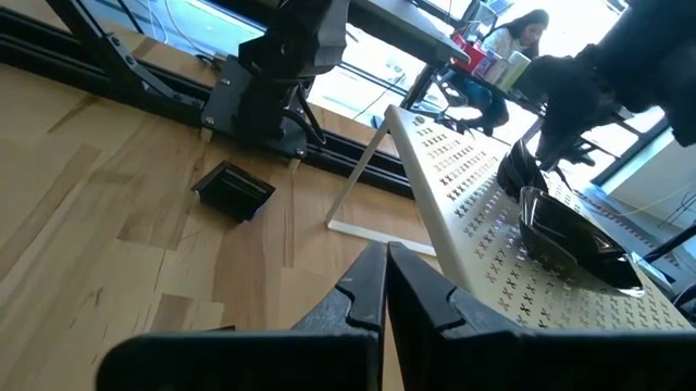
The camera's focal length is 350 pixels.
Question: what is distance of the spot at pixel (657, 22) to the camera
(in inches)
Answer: approx. 9.5 in

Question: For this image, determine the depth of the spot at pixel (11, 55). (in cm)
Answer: approx. 33.9 cm

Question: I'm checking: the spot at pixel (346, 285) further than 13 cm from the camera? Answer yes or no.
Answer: no

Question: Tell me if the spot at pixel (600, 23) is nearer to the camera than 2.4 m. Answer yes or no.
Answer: no

